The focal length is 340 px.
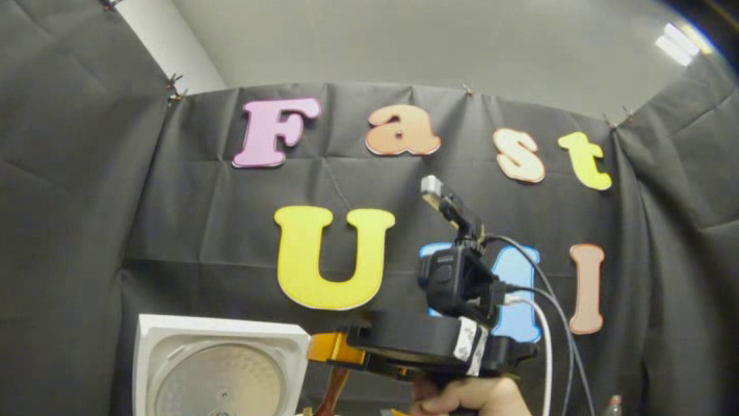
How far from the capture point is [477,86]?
2.505 metres

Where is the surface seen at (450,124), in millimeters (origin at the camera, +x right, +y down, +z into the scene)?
(311, -363, 1196)

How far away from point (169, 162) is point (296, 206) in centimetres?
53.7

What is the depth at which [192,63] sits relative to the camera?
6.418ft

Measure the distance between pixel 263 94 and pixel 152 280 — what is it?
93.1 cm

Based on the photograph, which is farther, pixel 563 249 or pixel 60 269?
pixel 563 249

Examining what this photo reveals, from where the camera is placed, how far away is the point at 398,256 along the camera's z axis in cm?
95.1

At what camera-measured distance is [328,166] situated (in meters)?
1.093

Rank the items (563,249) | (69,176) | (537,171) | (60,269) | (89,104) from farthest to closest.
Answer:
(537,171) > (563,249) > (89,104) > (69,176) > (60,269)

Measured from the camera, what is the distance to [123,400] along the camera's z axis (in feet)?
2.090

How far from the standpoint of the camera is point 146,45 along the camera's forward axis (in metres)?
1.390

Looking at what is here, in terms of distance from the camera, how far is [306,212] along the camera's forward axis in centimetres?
99.8

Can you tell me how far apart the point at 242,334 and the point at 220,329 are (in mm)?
32

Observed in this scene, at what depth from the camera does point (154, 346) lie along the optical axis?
0.263 metres

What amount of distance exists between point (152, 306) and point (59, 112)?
2.397ft

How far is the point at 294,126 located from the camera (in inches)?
46.04

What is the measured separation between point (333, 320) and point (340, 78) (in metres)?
2.325

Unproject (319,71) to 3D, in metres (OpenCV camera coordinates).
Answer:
(-0.332, -1.281, 2.488)

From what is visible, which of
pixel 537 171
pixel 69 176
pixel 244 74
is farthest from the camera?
pixel 244 74

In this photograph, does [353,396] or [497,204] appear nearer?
[353,396]

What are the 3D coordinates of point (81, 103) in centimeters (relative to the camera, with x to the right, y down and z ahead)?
(-77.9, -41.8, 65.5)

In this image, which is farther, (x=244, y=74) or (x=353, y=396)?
(x=244, y=74)

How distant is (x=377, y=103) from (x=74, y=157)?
1054 millimetres
